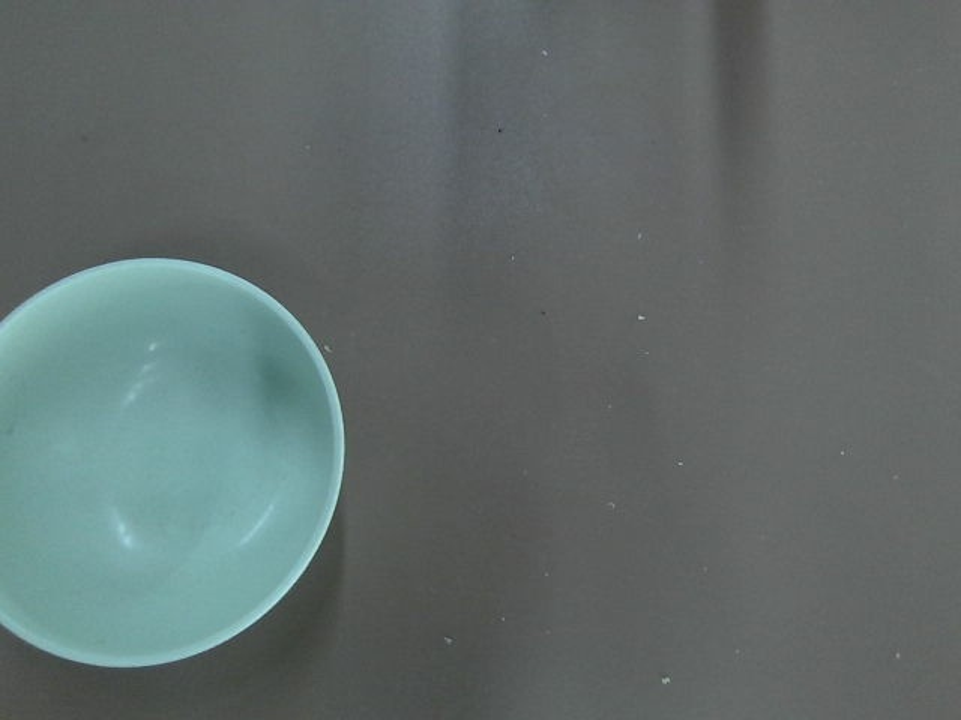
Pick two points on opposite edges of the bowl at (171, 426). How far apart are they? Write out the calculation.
True size ~ 13.3 cm
Edges: (171, 260), (171, 660)
Apparent size = 660 - 260 = 400 px
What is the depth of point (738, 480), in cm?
29.1
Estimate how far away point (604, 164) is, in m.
0.311
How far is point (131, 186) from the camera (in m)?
0.301
